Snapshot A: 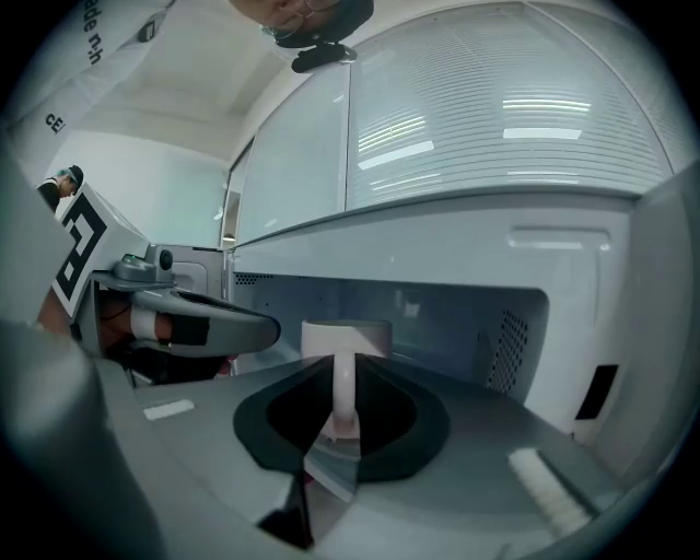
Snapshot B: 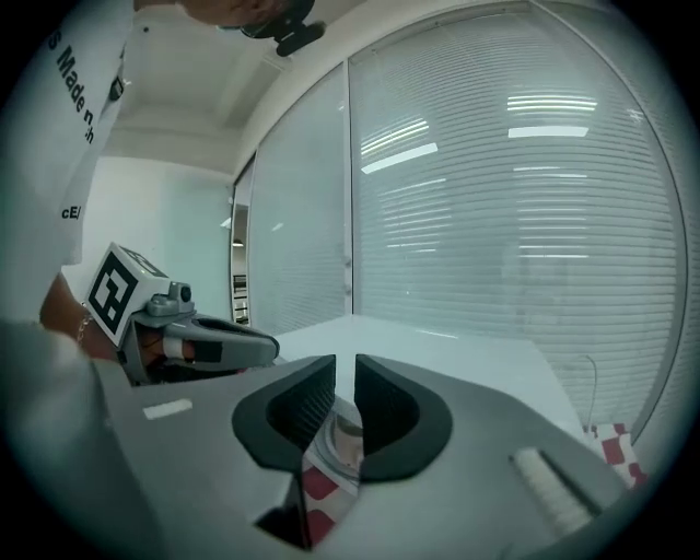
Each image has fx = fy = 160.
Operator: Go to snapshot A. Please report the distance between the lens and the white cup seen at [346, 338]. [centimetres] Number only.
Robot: 10.9
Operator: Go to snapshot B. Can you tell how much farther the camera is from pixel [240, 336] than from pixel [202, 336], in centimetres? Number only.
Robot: 2.5
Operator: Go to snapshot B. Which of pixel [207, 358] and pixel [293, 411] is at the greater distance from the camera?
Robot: pixel [207, 358]
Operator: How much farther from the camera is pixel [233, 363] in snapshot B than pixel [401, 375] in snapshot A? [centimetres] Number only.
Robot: 3.6
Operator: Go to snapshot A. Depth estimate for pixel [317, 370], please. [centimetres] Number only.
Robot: 8.4
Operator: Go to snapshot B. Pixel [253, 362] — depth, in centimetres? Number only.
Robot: 12.0
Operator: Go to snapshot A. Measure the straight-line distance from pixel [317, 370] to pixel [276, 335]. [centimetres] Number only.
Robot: 4.0
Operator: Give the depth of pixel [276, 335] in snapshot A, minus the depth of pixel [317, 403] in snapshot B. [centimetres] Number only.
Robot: 2.4
